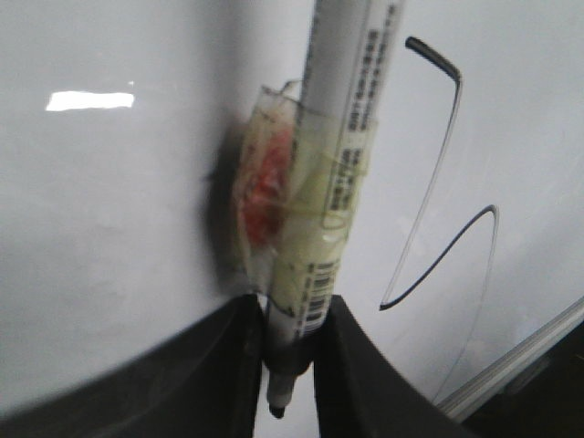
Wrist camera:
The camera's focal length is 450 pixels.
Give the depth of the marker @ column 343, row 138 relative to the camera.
0.071 m.
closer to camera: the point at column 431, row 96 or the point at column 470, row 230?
The point at column 431, row 96.
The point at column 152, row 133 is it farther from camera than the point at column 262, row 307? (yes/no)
No.
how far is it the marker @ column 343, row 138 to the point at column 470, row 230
0.133 m.
